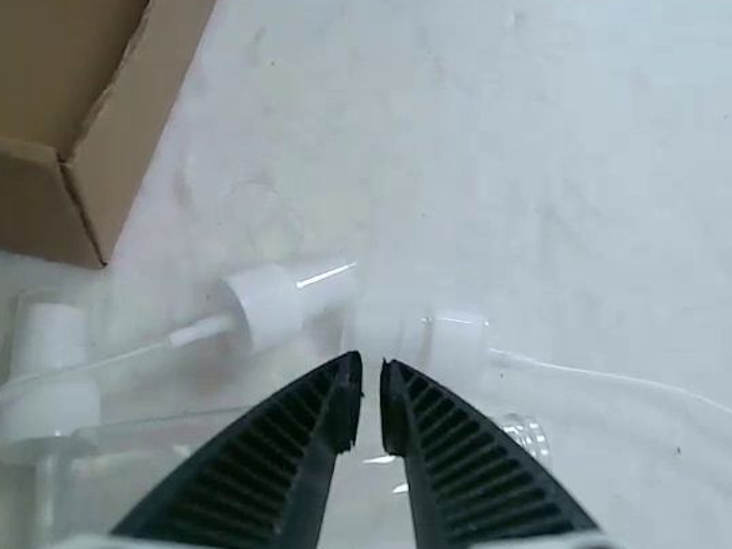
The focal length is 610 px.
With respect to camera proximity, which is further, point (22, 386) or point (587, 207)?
point (587, 207)

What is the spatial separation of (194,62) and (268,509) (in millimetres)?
219

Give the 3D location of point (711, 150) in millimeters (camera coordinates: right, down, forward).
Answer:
(167, -60, 288)

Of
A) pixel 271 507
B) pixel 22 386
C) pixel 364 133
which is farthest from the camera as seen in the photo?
pixel 364 133

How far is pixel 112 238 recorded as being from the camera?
21.4cm

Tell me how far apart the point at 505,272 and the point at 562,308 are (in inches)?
1.03

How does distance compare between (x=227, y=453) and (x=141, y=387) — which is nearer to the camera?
(x=227, y=453)

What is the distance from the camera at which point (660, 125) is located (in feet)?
0.950

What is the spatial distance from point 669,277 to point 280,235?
16.0 cm

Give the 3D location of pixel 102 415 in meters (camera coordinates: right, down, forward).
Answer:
(-0.081, 0.044, 0.193)

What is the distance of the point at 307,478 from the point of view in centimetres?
10.3

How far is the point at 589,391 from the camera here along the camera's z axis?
22.0cm

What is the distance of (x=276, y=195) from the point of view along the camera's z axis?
0.236 metres

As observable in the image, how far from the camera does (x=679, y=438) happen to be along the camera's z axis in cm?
21.7

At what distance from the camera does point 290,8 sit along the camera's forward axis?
28.4cm

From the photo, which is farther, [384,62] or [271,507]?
[384,62]

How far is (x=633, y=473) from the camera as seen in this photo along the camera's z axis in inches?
8.19

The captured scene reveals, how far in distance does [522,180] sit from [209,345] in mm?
145

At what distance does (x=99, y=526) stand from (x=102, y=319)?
2.54 inches

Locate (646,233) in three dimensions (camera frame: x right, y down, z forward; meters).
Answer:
(0.121, -0.018, 0.257)

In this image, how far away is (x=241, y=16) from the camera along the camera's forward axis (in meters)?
0.278

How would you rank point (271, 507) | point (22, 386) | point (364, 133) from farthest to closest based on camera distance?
point (364, 133)
point (22, 386)
point (271, 507)

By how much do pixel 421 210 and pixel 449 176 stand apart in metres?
0.022
